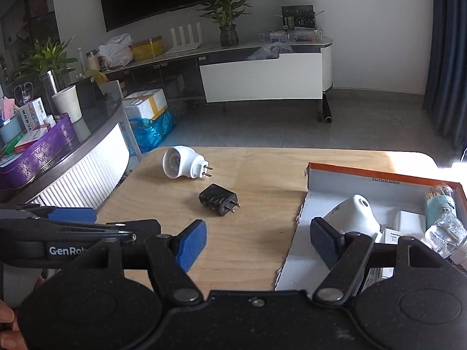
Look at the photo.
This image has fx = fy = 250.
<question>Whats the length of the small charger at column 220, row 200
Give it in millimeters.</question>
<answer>50 mm</answer>
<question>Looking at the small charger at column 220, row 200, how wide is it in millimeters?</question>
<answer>35 mm</answer>
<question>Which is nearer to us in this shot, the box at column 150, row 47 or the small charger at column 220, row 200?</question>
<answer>the small charger</answer>
